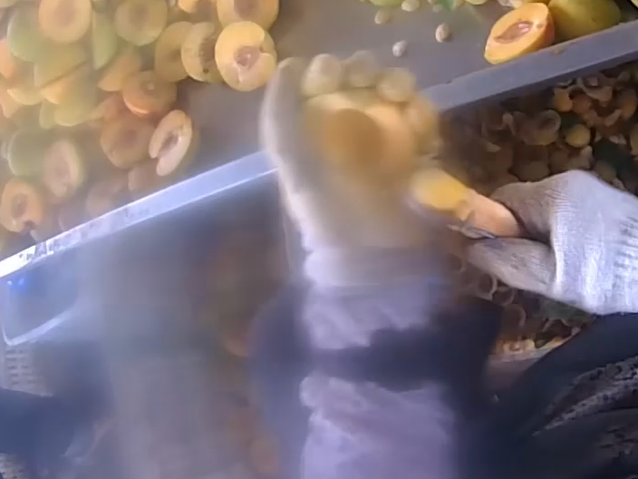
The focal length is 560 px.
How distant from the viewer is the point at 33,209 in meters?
0.583

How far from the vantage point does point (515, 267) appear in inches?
11.11

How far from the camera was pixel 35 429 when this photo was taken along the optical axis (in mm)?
1431

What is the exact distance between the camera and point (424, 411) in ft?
0.975

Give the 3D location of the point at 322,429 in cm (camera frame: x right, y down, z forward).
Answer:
(-0.1, 10.9, 30.9)

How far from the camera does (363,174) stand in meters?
0.301

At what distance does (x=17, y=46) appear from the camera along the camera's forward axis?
0.510 m

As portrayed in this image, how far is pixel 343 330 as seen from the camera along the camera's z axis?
30.2cm

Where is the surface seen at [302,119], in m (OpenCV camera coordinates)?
(-0.010, -0.064, 0.299)

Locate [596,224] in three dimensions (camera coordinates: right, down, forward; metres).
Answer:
(0.141, -0.006, 0.259)

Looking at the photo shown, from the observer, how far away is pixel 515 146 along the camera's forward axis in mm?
605

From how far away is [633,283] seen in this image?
0.808 ft
